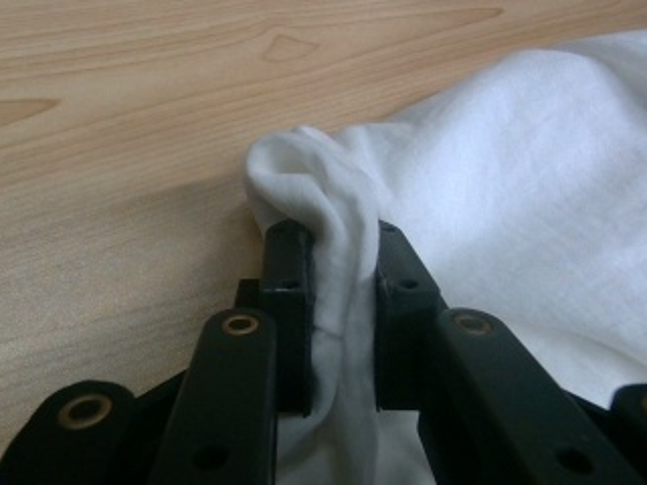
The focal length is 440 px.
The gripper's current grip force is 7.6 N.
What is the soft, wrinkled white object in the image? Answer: It is a piece of white cloth.
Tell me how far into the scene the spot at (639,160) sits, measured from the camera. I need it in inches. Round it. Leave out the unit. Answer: 6
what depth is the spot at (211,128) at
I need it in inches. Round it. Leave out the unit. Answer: 5
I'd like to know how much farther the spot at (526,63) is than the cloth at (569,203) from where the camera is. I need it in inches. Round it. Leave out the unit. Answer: 1
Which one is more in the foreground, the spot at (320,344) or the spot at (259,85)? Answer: spot at (320,344)
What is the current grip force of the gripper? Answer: The current grip force of the gripper is 7.6 N.
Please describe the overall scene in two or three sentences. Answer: A black two-fingered gripper is pinching a fold of white cloth above a light wood-grain surface. The rest of the cloth extends toward the right side of the image, while the surface on the left is bare.
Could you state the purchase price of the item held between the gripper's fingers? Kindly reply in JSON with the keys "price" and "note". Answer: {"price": null, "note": "The purchase price cannot be determined from the photo."}
